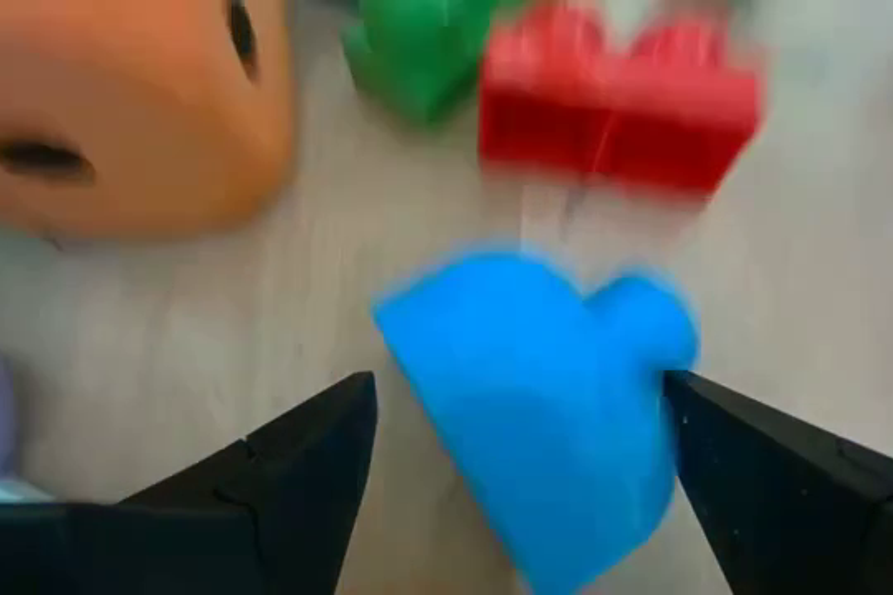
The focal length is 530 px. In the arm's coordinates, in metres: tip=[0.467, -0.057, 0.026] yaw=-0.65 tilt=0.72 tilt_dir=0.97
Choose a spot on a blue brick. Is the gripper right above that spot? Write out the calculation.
Blue brick: at (546, 412)
Where the gripper would land: (517, 392)
Offset right in the picture ~ 0.004 m
Offset up in the picture ~ -0.006 m
Picture right, in the arm's axes = (cos(yaw), sin(yaw)) = (cos(-0.65), sin(-0.65)) = (0.796, -0.605)
Picture up, in the arm's axes = (-sin(yaw), cos(yaw)) = (0.605, 0.796)
Move = offset right * picture right + offset up * picture up = 0.004 * (0.796, -0.605) + (-0.006) * (0.605, 0.796) = (0.000, -0.007) m
Target = tip + move = (0.467, -0.057) + (0.000, -0.007) = (0.467, -0.064) m
Length of the move = sqrt(0.000**2 + (-0.007)**2) = 0.007 m
Lined up (within 0.02 m)? 0.007 < 0.02, so yes
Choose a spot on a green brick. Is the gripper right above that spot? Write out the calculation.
Green brick: at (422, 60)
Where the gripper would land: (517, 392)
Offset right in the picture ~ -0.022 m
Offset up in the picture ~ 0.084 m
Picture right, in the arm's axes = (cos(yaw), sin(yaw)) = (cos(-0.65), sin(-0.65)) = (0.796, -0.605)
Picture up, in the arm's axes = (-sin(yaw), cos(yaw)) = (0.605, 0.796)
Move = offset right * picture right + offset up * picture up = -0.022 * (0.796, -0.605) + 0.084 * (0.605, 0.796) = (0.033, 0.080) m
Target = tip + move = (0.467, -0.057) + (0.033, 0.080) = (0.500, 0.023) m
Length of the move = sqrt(0.033**2 + 0.080**2) = 0.087 m
Lined up (within 0.02 m)? 0.087 >= 0.02, so no
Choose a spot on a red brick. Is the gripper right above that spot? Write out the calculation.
Red brick: at (620, 108)
Where the gripper would land: (517, 392)
Offset right in the picture ~ 0.026 m
Offset up in the picture ~ 0.065 m
Picture right, in the arm's axes = (cos(yaw), sin(yaw)) = (cos(-0.65), sin(-0.65)) = (0.796, -0.605)
Picture up, in the arm's axes = (-sin(yaw), cos(yaw)) = (0.605, 0.796)
Move = offset right * picture right + offset up * picture up = 0.026 * (0.796, -0.605) + 0.065 * (0.605, 0.796) = (0.060, 0.036) m
Target = tip + move = (0.467, -0.057) + (0.060, 0.036) = (0.527, -0.021) m
Length of the move = sqrt(0.060**2 + 0.036**2) = 0.070 m
Lined up (within 0.02 m)? 0.070 >= 0.02, so no
